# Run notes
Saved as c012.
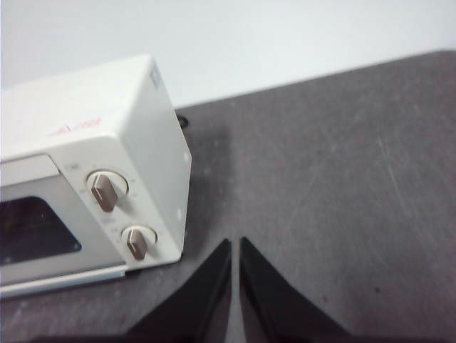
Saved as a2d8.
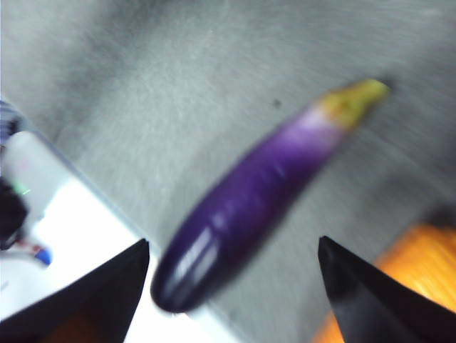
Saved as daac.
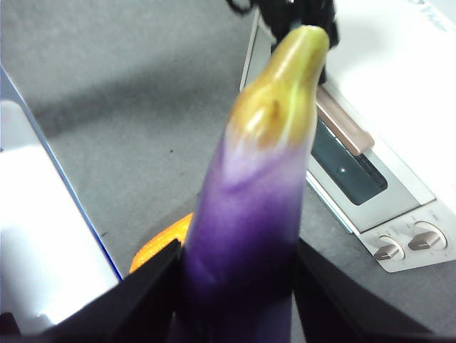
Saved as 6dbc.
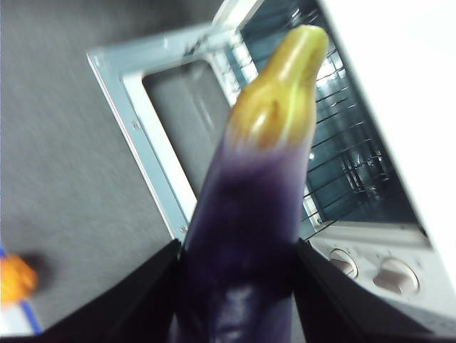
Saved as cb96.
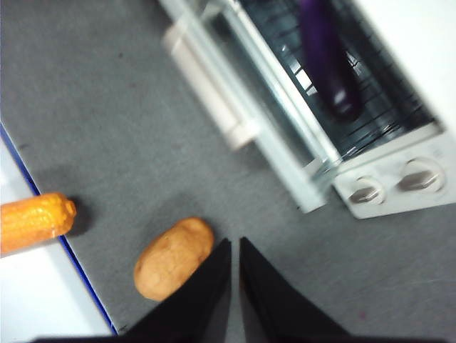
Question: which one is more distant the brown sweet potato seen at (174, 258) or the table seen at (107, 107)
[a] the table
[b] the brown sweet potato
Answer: a

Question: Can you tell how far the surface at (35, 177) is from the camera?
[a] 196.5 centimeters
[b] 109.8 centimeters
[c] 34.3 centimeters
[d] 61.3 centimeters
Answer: c

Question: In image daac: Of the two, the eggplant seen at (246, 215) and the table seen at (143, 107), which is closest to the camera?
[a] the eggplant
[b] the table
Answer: a

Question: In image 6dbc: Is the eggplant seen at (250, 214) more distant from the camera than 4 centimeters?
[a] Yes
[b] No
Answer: a

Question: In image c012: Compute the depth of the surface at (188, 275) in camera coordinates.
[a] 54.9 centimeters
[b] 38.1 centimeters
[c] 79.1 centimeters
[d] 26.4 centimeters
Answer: b

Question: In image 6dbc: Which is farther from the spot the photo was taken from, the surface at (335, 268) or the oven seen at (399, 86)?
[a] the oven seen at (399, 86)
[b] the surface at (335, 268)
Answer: a

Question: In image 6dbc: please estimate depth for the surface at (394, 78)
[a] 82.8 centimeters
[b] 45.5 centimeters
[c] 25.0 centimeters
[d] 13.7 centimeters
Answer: c

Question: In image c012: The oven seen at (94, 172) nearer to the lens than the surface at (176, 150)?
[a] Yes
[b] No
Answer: a

